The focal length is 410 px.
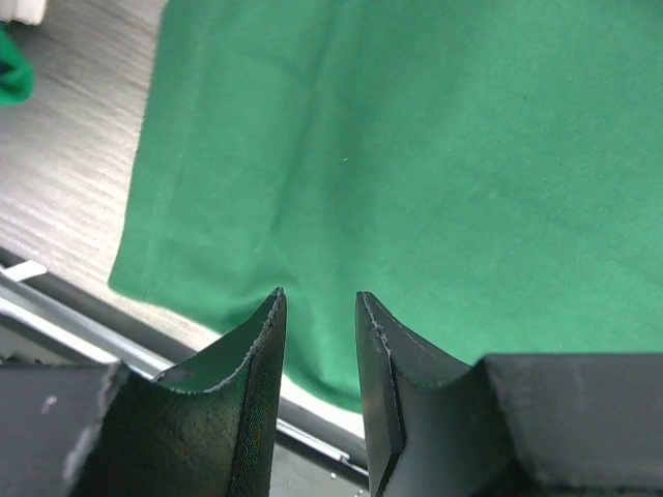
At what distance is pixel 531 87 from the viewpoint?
0.17 meters

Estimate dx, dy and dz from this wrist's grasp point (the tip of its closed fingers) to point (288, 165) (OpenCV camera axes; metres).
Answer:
(-0.019, -0.061, 0.054)

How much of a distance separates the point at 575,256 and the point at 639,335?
0.185 feet

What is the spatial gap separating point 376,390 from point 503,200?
139 mm

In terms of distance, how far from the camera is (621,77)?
16.8cm

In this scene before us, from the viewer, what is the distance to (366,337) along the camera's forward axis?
10.8 centimetres

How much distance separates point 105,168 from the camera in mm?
223

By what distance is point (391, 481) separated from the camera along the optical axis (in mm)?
79

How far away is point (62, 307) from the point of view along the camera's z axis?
27.8 centimetres

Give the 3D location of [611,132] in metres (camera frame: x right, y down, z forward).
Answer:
(0.122, -0.052, 0.176)

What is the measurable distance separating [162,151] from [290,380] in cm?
14.7

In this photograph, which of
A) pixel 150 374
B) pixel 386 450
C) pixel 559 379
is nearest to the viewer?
pixel 559 379

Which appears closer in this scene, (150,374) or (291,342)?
(291,342)

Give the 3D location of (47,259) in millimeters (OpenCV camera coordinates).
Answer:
(-178, 5, 251)

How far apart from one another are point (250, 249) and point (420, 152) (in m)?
0.10

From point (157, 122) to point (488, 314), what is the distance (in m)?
0.20

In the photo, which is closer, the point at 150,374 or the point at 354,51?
the point at 354,51

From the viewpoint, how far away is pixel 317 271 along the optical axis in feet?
0.73

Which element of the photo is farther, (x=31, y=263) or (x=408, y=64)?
(x=31, y=263)

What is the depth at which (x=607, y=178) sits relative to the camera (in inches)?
7.20

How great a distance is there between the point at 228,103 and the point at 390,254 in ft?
0.36

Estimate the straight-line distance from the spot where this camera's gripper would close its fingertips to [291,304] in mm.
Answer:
84

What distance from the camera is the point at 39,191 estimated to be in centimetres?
23.5

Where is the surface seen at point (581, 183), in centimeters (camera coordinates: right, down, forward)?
(11.5, -3.1, 18.5)

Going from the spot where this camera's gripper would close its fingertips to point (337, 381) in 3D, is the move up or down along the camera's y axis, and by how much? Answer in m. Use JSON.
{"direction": "down", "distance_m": 0.060}

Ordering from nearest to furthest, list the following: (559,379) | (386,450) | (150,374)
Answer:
(559,379) < (386,450) < (150,374)

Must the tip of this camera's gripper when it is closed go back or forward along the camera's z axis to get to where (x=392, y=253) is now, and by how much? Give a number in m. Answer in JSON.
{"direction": "forward", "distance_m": 0.063}
